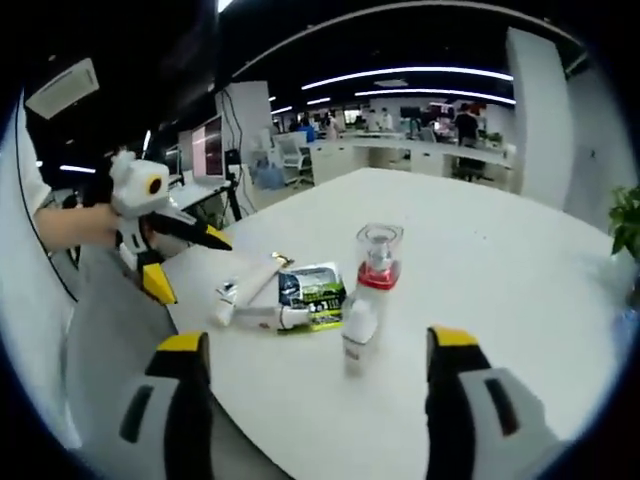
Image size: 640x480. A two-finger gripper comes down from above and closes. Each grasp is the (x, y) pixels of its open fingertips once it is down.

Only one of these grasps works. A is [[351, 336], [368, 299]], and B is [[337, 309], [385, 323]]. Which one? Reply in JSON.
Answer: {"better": "B", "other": "finger_hits_object"}

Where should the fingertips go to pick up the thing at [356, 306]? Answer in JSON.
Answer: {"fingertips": [[339, 252], [416, 272]]}

